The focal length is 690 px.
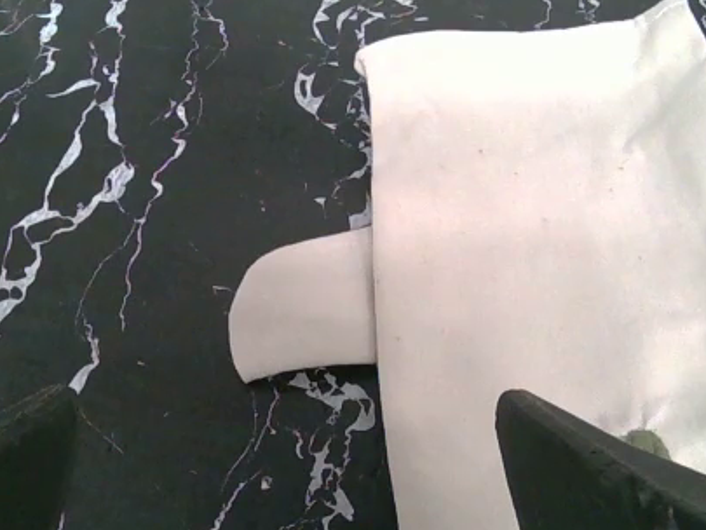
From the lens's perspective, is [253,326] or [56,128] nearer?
[253,326]

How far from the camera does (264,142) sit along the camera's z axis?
284 mm

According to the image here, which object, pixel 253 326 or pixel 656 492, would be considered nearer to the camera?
pixel 656 492

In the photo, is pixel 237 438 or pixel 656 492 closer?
pixel 656 492

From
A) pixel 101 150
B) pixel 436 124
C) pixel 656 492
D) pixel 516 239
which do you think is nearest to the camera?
pixel 656 492

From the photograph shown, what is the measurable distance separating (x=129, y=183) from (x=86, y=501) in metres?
0.13

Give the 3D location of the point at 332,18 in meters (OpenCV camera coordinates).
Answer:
(-0.010, -0.113, 0.323)

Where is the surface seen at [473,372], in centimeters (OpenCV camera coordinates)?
(3.7, 3.4, 21.6)

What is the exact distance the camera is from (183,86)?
0.30 metres

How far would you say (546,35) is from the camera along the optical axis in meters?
0.29

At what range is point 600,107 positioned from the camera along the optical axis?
270mm

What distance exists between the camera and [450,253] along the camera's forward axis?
0.777 feet

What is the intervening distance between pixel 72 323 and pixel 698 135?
0.753 ft

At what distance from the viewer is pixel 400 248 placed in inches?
9.39

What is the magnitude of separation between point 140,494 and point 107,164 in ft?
0.47

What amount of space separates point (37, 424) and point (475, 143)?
0.619 feet

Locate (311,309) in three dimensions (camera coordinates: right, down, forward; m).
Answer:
(-0.014, 0.015, 0.230)

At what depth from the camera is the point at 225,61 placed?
31.2cm

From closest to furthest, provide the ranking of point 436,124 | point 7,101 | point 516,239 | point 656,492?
1. point 656,492
2. point 516,239
3. point 436,124
4. point 7,101

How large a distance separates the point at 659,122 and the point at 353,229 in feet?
0.38

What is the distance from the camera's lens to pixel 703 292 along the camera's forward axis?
223mm

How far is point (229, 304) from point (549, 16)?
0.630ft

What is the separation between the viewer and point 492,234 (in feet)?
0.79
